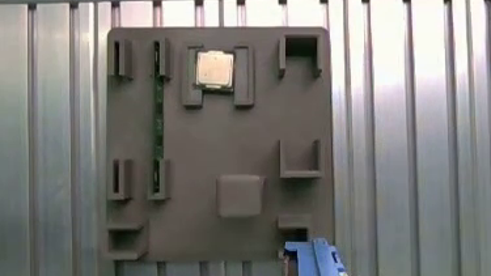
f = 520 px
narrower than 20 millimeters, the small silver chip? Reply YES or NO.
NO
